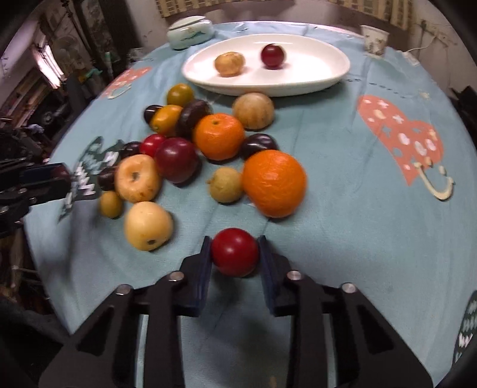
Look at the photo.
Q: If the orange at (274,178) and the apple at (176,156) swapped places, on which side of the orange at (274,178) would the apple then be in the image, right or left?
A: Right
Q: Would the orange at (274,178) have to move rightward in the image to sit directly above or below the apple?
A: No
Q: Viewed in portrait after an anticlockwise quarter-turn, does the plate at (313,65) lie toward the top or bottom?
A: Top
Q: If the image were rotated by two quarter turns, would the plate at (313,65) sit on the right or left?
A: Left
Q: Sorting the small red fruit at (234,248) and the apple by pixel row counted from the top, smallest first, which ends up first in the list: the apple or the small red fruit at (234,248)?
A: The apple
